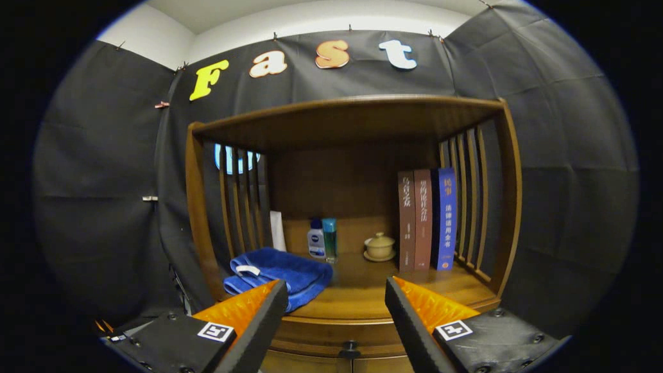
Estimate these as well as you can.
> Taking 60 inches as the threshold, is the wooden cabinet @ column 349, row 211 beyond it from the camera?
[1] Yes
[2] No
2
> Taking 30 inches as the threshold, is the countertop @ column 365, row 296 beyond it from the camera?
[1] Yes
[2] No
2
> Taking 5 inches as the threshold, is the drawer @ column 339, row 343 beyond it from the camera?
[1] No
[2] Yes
2
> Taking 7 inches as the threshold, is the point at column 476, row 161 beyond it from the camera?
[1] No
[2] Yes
2
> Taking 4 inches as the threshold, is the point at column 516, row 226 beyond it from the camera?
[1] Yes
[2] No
1
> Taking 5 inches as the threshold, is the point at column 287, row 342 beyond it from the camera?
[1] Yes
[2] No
1
